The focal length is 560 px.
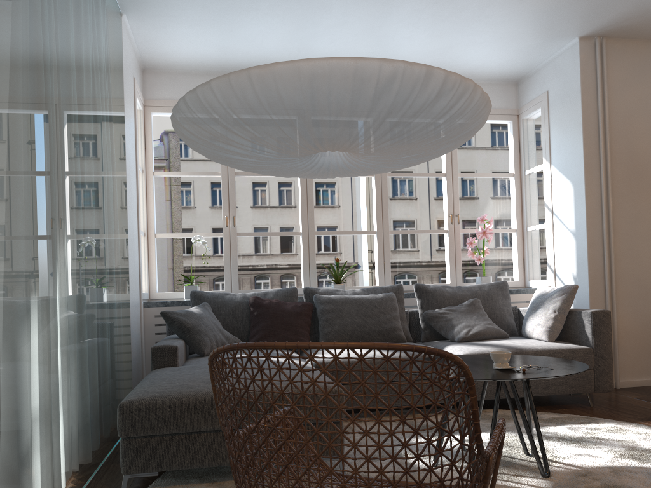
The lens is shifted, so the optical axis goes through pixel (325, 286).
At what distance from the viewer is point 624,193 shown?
450 cm

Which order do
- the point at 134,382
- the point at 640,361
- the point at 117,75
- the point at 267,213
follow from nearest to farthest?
the point at 117,75 < the point at 134,382 < the point at 640,361 < the point at 267,213

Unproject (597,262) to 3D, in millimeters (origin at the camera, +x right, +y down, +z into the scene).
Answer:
(2151, -186, 4449)

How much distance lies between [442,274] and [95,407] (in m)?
52.4

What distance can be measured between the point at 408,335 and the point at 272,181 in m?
57.2

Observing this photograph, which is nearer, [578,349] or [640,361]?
[578,349]

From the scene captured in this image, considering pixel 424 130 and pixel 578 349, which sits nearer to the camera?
pixel 424 130

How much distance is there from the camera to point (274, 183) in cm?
5999

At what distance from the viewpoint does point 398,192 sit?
55084 millimetres

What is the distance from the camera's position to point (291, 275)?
5960 cm

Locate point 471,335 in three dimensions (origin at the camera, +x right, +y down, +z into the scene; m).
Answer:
(1.06, 0.36, 4.08)

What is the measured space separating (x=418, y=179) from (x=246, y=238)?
19229 mm

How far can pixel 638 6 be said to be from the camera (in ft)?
13.1

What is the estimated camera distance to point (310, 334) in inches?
168

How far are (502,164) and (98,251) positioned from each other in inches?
2117

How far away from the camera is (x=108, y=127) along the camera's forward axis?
10.7 feet

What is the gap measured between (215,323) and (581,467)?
8.11ft

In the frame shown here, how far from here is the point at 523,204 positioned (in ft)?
17.5

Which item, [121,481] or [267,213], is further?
[267,213]

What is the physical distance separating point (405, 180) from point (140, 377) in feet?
173

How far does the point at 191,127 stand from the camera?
2.38 m

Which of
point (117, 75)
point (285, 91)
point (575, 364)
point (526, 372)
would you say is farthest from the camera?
point (117, 75)

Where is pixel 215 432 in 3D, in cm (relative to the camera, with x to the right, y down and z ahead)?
(-47, 63, 241)
